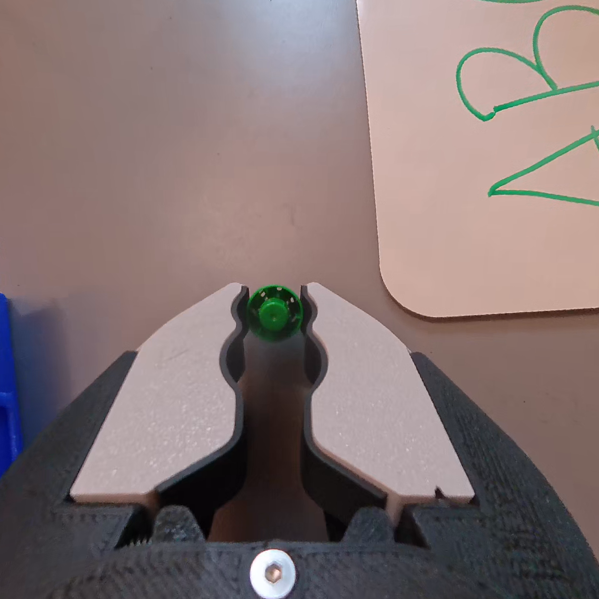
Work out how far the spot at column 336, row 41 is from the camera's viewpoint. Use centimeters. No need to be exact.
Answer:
18
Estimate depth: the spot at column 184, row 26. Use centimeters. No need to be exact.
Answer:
20
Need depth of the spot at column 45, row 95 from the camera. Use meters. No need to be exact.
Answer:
0.20
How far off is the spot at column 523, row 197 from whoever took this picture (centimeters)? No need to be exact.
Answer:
15
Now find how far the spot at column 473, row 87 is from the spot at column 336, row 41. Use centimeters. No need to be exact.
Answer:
7
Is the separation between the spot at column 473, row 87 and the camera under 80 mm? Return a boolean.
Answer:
False
